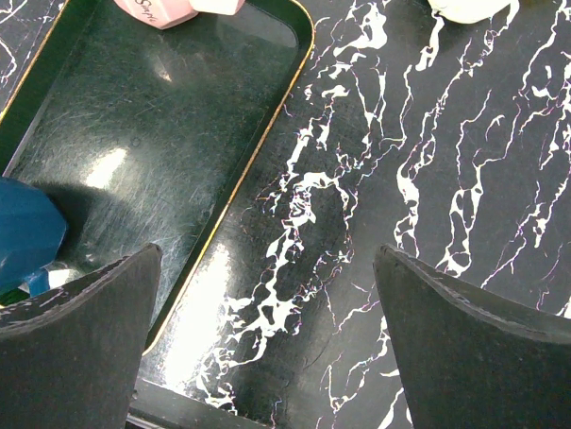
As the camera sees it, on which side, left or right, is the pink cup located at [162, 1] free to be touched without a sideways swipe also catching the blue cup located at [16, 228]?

right

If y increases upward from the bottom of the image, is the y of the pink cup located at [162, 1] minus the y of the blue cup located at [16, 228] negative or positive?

positive

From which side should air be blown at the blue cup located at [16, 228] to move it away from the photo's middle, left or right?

right

